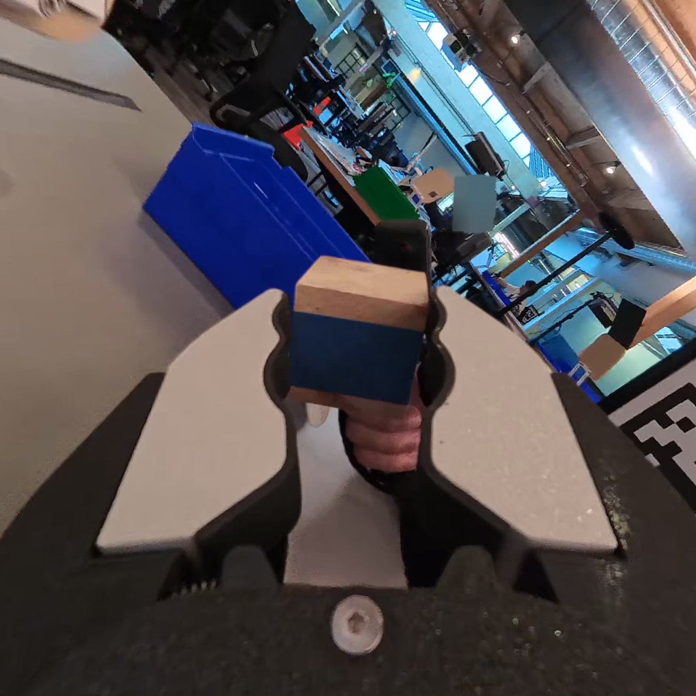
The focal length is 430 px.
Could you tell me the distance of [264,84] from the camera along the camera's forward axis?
192.3 centimetres

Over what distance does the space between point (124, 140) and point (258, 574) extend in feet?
1.843

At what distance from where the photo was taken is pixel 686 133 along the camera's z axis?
3115 mm

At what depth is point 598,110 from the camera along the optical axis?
11.968ft

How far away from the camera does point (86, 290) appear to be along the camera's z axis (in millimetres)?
313

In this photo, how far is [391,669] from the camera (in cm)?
4.8

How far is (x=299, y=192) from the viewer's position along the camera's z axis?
588mm

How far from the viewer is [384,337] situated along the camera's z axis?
0.124m

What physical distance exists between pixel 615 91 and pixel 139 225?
4395 mm

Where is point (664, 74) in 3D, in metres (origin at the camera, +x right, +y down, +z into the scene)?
(2.295, -1.990, 2.929)

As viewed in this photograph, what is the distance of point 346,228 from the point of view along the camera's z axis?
1.929m

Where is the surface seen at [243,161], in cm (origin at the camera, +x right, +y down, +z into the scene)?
(-12.9, -23.6, 53.2)

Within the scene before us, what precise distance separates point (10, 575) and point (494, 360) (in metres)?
0.089

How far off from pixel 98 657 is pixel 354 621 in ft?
0.091

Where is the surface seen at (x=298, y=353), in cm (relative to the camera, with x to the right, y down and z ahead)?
(-1.4, 0.1, 12.9)

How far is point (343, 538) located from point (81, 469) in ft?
1.060

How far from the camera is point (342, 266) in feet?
0.449

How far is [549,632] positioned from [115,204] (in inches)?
18.09
